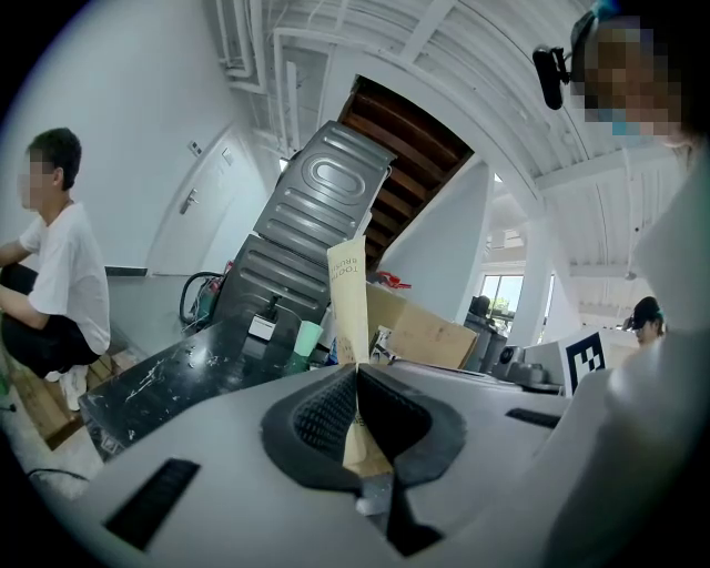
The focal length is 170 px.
So how far away from us is the surface at (x=385, y=314) in this picture? Answer: 2 feet
how far away is the surface at (x=266, y=196) from the camera in this shot Answer: 10 feet
Who's farther from the camera here, the surface at (x=321, y=198) or the surface at (x=482, y=282)? Answer: the surface at (x=482, y=282)
Need the closer of the surface at (x=399, y=227) and the surface at (x=468, y=286) to the camera. Answer: the surface at (x=468, y=286)
How far does the camera sit from the surface at (x=232, y=173)? Answer: 6 feet
Estimate, in the real 3D scene, the distance from the surface at (x=321, y=198) to the surface at (x=482, y=282). Answer: 14 feet
How far are the surface at (x=468, y=286) and the surface at (x=232, y=173) from each other? Answer: 10 feet
